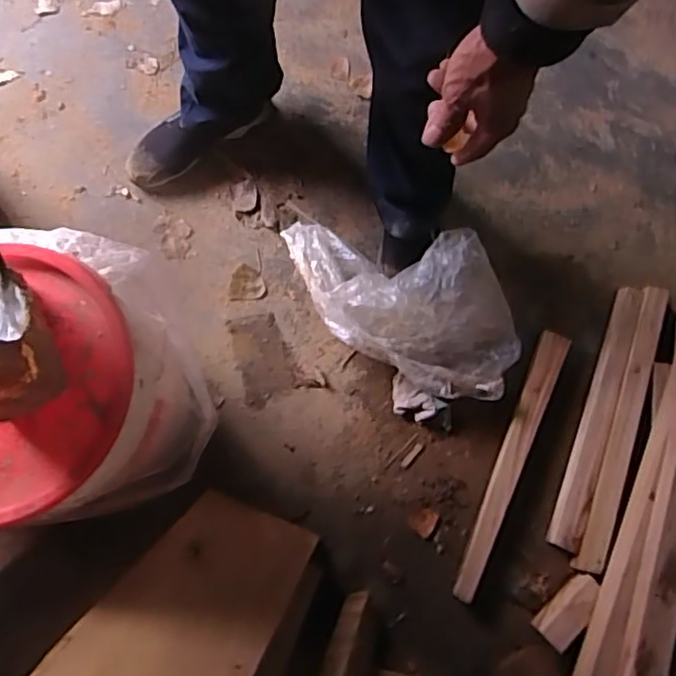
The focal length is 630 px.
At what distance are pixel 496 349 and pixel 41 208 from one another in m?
0.851

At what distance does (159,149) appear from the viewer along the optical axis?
108.6 centimetres

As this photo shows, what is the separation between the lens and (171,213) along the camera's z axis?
112.4 cm

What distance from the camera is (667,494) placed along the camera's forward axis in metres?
0.987

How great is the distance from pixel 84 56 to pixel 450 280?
0.851 m

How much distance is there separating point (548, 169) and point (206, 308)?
697 mm

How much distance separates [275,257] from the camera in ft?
3.647

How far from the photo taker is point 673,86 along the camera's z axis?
50.25 inches

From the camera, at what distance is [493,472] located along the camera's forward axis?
3.505 ft

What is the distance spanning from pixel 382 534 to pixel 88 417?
1.813 feet

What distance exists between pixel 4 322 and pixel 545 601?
2.899 ft

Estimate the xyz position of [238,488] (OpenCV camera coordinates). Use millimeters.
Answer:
(-161, 236, 1038)

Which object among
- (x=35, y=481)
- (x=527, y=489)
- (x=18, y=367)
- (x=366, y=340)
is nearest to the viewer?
(x=18, y=367)

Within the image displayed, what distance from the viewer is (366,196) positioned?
1.134 m

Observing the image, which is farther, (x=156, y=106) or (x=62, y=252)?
(x=156, y=106)

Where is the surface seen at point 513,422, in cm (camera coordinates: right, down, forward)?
(28.9, 13.4, 107.6)

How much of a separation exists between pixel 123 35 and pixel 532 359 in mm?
996

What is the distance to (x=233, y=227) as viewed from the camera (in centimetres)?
112.5

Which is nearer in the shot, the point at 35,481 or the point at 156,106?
the point at 35,481

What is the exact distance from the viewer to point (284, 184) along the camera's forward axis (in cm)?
113.8

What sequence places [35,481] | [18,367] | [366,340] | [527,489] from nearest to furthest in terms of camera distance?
[18,367]
[35,481]
[366,340]
[527,489]

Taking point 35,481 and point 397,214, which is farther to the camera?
point 397,214

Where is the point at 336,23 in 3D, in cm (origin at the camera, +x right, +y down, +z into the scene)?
(-0.4, -63.5, 120.8)
